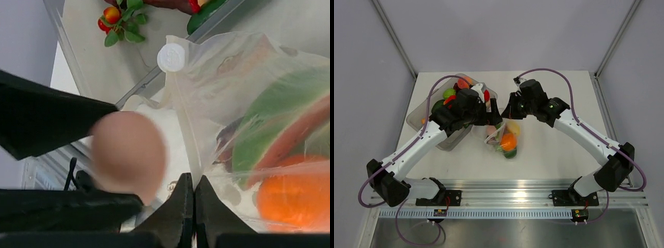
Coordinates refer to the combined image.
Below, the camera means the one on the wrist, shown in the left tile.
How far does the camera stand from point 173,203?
4.04 inches

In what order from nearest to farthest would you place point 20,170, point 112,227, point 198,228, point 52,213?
1. point 198,228
2. point 52,213
3. point 112,227
4. point 20,170

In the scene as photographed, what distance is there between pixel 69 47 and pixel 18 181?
1.472 ft

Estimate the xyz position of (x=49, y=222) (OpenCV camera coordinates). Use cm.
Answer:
(-5.1, 4.3, 13.5)

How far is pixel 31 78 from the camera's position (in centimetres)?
70.3

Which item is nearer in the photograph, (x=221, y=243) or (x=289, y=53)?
(x=221, y=243)

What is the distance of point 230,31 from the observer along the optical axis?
39.7 cm

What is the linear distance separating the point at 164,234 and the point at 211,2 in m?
0.345

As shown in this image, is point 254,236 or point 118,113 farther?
point 118,113

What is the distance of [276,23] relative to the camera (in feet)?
1.175

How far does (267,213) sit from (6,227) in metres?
0.206

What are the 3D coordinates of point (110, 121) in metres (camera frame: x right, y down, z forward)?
(-0.032, -0.001, 0.180)

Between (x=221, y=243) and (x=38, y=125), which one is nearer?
(x=221, y=243)

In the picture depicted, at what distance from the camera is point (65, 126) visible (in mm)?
193

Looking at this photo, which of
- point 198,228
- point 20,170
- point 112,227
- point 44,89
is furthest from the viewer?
point 20,170

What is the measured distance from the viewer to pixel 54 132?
193 mm

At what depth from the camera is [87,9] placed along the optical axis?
0.570 metres

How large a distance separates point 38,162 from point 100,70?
34.8 cm

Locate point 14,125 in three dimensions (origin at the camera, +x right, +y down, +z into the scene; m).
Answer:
(-0.087, 0.001, 0.185)

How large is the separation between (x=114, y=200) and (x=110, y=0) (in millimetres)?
440

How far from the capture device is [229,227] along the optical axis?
0.261 ft

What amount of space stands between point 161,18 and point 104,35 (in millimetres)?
117

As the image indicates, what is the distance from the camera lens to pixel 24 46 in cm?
66.4
